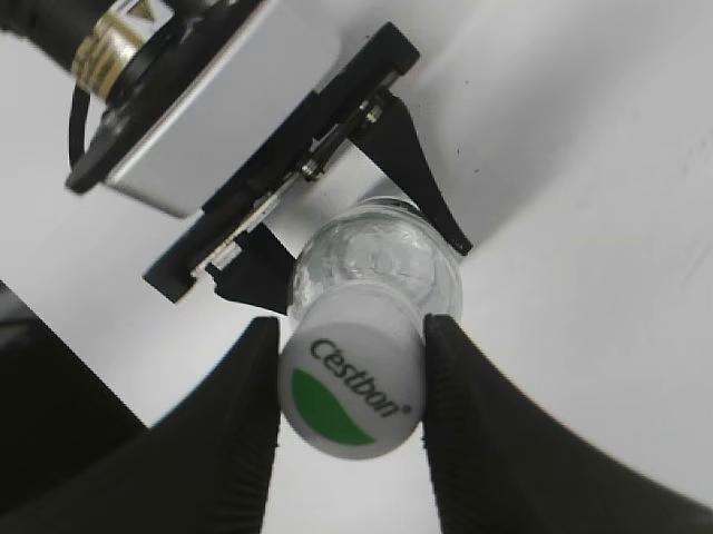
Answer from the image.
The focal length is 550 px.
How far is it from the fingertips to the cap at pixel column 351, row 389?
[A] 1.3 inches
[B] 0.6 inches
[B] 0.6 inches
